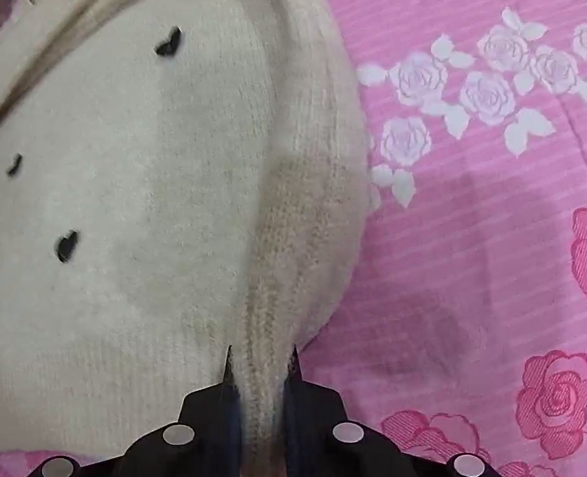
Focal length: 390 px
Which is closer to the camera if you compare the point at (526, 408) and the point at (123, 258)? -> The point at (526, 408).
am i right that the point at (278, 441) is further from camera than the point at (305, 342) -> No.
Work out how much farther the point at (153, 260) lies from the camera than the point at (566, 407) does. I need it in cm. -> Around 7.0 cm.
